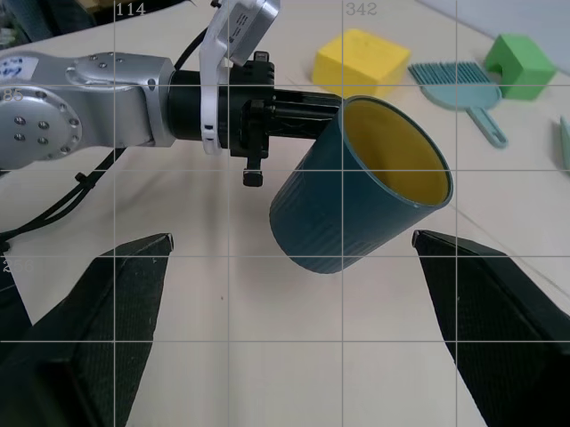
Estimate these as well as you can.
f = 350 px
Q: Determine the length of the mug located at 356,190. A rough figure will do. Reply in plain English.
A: The overall length of the mug located at 356,190 works out to 111mm.
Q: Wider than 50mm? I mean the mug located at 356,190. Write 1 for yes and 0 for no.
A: 1
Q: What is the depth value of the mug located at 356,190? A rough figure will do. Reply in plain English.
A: The camera is separated from the mug located at 356,190 by 171mm.
